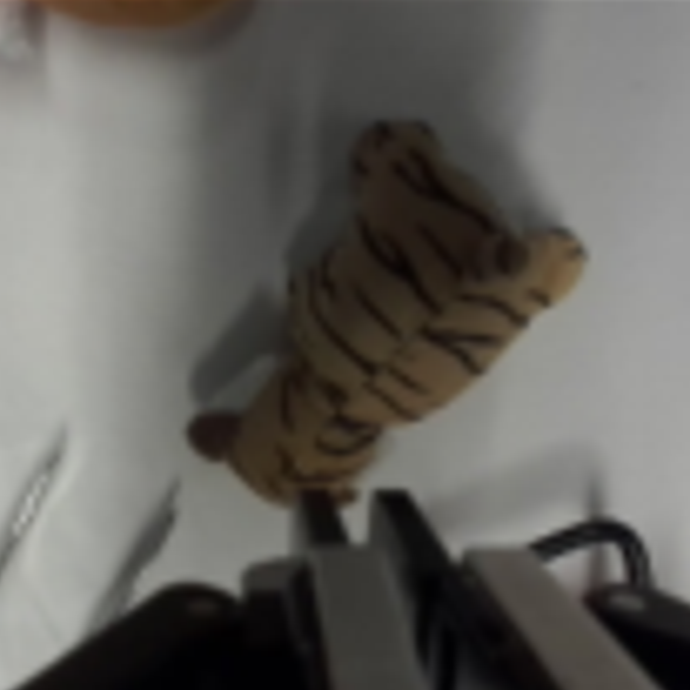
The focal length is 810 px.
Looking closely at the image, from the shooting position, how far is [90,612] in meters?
0.334

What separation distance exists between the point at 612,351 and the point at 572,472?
2.02 inches

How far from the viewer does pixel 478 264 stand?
26.0 centimetres

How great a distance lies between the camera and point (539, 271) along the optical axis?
0.278 m

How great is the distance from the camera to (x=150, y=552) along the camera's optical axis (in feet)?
1.090

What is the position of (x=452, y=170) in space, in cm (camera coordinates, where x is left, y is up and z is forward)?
(-3.3, 5.5, 27.8)

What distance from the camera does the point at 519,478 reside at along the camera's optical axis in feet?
1.144

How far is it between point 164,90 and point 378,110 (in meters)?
0.078

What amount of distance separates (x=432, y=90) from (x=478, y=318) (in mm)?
96

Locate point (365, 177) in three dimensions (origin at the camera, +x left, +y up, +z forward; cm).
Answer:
(-0.5, 5.6, 28.8)

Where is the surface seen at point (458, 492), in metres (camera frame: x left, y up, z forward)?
(-0.046, -0.062, 0.346)

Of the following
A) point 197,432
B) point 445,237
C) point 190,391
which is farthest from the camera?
point 190,391

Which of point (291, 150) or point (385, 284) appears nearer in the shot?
point (385, 284)

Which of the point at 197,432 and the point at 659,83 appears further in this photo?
the point at 659,83

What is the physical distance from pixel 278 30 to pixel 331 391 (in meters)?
0.132

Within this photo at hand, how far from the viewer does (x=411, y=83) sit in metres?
0.312

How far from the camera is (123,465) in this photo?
0.323 meters

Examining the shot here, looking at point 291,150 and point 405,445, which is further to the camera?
point 405,445

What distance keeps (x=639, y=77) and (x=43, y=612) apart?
0.315 meters

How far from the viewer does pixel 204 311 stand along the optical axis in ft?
1.037

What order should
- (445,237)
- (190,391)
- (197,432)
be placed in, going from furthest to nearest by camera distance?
1. (190,391)
2. (197,432)
3. (445,237)

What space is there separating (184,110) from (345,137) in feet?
0.196

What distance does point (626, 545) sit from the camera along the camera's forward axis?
323 millimetres
